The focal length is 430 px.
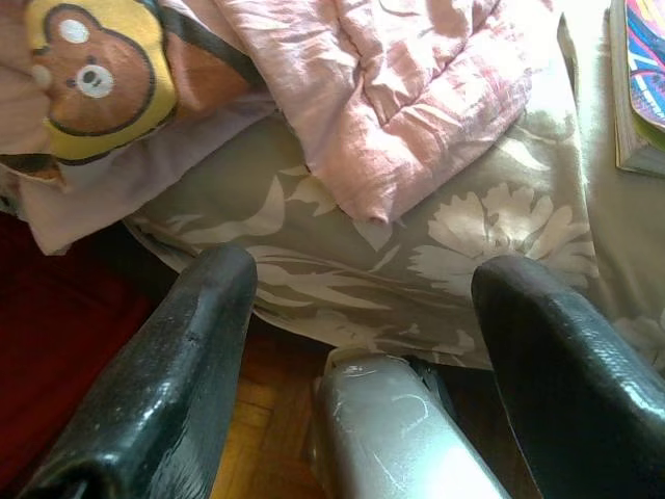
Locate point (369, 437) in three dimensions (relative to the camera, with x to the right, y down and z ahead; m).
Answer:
(0.018, 0.085, 0.185)

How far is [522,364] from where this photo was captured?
7.9cm

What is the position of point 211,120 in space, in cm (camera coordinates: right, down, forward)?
(-6.5, -7.1, 22.5)

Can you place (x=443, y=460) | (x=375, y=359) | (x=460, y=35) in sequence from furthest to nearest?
(x=375, y=359)
(x=460, y=35)
(x=443, y=460)

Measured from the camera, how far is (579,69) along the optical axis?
0.25m

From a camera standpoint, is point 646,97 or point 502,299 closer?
point 502,299

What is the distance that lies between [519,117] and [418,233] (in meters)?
0.09

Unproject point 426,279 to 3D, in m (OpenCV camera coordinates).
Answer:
(0.062, 0.019, 0.263)

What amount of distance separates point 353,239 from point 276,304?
146 millimetres

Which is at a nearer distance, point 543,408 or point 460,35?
point 543,408

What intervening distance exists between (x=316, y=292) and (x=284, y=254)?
0.197 ft

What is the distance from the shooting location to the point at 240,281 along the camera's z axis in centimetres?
8.5

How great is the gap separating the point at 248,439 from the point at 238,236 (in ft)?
1.28

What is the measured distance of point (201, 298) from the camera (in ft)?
0.23

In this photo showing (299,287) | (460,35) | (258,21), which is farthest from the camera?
(299,287)

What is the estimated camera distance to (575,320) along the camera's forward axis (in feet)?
0.22

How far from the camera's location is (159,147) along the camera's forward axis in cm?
23.2

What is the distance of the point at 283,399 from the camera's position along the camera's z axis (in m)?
0.58

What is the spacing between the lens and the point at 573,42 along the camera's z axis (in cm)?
26.0

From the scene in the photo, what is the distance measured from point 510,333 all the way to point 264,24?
178 millimetres

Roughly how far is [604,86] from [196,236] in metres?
0.28

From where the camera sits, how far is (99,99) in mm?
171

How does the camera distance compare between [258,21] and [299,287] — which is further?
[299,287]
